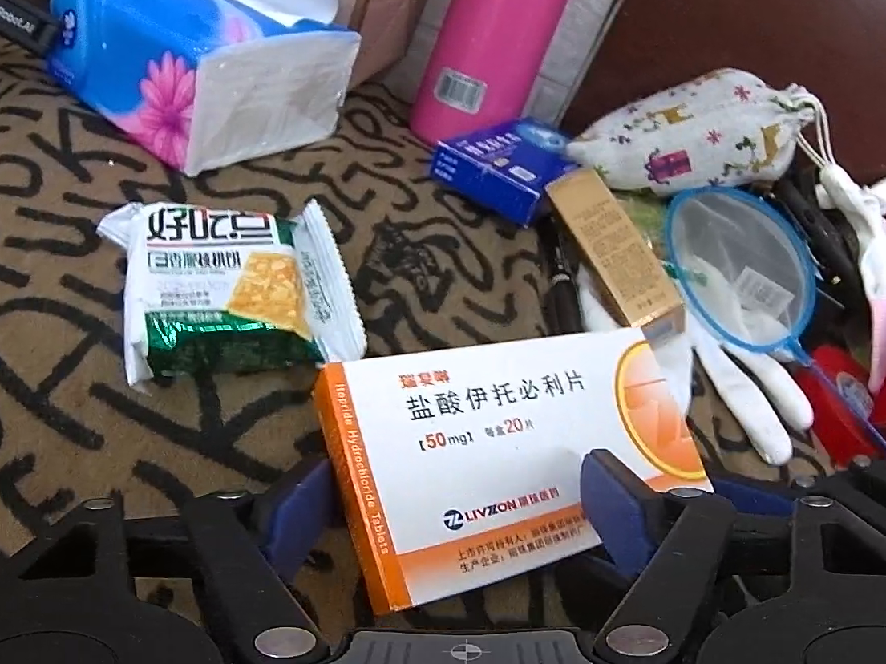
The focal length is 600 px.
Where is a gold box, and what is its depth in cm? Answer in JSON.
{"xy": [622, 253], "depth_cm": 23.7}
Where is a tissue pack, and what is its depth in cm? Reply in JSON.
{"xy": [205, 61], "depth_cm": 19.1}
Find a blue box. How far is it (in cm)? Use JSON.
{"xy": [502, 165], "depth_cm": 27.0}
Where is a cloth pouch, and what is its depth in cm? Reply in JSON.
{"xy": [702, 133], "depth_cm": 28.1}
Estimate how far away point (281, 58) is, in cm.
22.3
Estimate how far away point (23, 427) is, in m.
0.13
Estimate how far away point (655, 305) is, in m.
0.22
